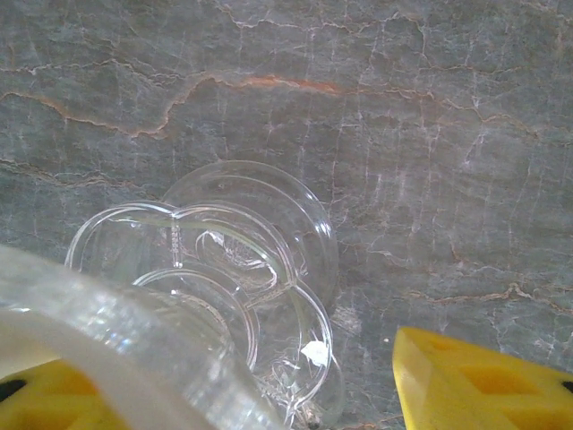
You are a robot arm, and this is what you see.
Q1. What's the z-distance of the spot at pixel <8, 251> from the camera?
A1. Roughly 8.9 in.

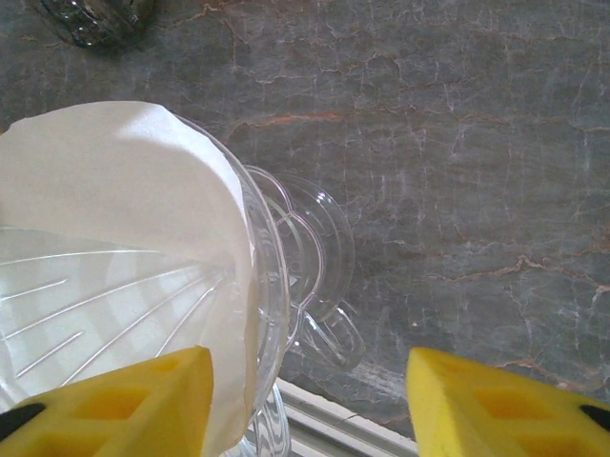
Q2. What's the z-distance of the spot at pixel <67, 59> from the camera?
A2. Roughly 12.2 in.

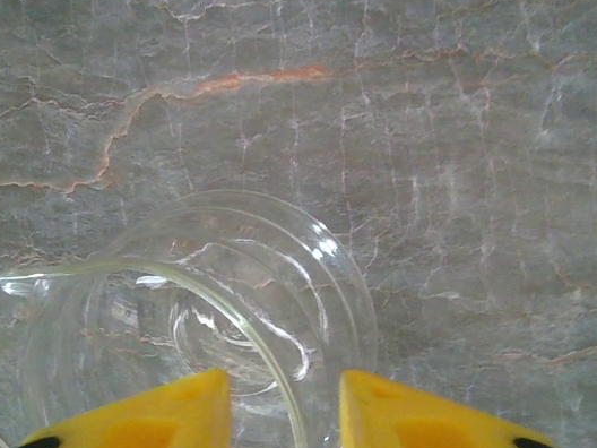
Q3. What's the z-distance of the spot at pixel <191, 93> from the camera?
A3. Roughly 7.0 in.

